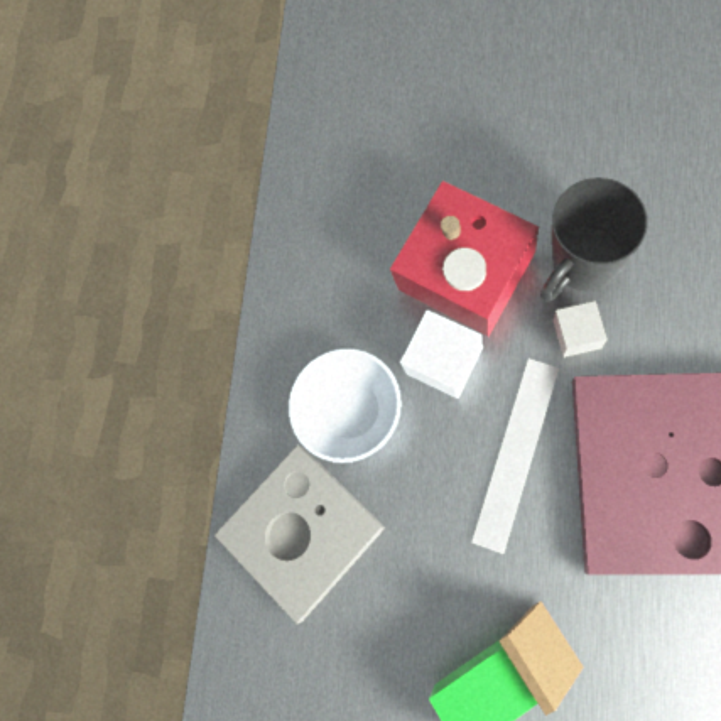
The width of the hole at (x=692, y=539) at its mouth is 0.033 metres.
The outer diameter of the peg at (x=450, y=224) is 0.017 metres.
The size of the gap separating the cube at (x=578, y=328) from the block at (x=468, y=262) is 0.049 metres.
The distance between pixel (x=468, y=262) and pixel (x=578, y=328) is 0.121 metres.
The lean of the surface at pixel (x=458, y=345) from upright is 90°.
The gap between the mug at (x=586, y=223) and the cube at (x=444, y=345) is 0.066 metres.
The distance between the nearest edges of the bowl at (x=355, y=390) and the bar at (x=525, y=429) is 0.102 metres.
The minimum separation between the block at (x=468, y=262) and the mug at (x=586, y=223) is 0.012 metres.
